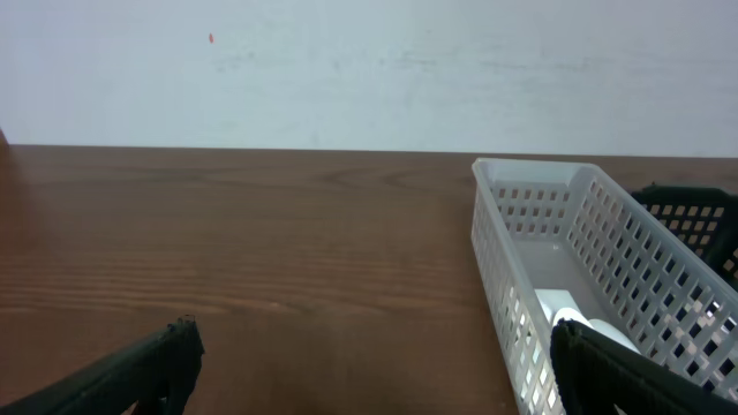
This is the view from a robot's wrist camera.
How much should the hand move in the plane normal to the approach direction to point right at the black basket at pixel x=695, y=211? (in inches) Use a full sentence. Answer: The in-plane displacement from the gripper axis to the black basket at pixel x=695, y=211 amounts to 12.2 inches right and 3.4 inches down.
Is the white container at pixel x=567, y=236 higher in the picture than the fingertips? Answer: Yes.
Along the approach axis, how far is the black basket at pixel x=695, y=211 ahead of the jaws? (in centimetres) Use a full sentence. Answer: The forward offset of the black basket at pixel x=695, y=211 from the gripper's fingertips along the tool axis is 24.6 centimetres.
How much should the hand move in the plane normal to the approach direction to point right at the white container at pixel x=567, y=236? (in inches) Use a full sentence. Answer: To line the gripper up with the white container at pixel x=567, y=236 in its own frame, it should move 8.4 inches right and 5.3 inches down.
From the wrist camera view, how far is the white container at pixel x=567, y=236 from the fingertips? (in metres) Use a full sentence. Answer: Distance from the claw tips to the white container at pixel x=567, y=236 is estimated at 0.377 metres.
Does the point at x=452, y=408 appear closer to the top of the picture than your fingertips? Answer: No.
